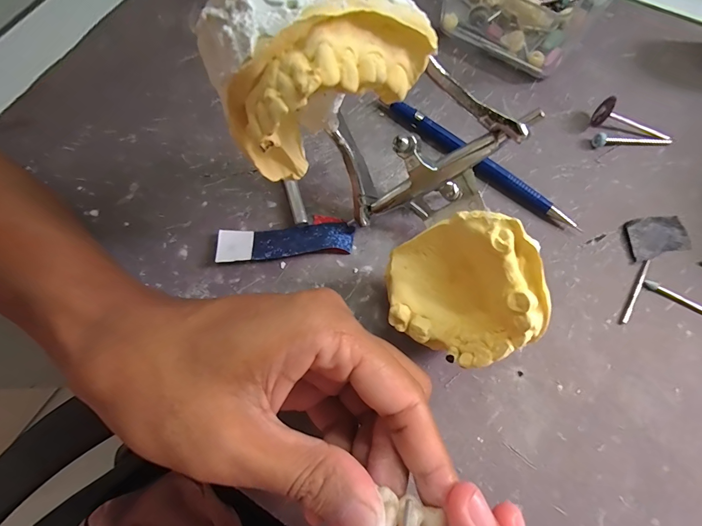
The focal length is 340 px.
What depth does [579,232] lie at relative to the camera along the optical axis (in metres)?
0.19

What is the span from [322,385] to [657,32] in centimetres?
31.9

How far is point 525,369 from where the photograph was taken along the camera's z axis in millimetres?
171

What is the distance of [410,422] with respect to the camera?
0.374ft

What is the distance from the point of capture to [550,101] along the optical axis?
220 millimetres

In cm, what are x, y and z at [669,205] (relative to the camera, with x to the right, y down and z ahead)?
(18.2, -3.3, 19.6)

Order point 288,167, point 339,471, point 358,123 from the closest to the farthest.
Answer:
point 339,471 < point 288,167 < point 358,123

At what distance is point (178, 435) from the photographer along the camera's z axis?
100mm

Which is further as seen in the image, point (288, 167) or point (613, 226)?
point (613, 226)

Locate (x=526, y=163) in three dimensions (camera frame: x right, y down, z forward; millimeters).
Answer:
(106, -60, 207)

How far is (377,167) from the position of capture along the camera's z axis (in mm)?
207

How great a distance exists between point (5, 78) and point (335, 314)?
38.5cm

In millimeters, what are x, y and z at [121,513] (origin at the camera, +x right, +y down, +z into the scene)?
(-247, 269, 368)

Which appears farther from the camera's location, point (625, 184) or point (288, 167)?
point (625, 184)

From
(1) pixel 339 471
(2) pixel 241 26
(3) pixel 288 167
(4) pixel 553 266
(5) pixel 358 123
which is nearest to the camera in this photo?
(2) pixel 241 26

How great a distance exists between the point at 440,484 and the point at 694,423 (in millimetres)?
144

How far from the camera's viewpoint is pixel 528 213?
0.647 feet

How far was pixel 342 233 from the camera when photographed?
7.45 inches

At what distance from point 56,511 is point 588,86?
0.82 m

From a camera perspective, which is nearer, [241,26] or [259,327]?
[241,26]

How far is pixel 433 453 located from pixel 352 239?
11.3cm

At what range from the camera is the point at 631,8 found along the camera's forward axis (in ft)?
0.80

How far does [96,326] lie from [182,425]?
0.05 meters
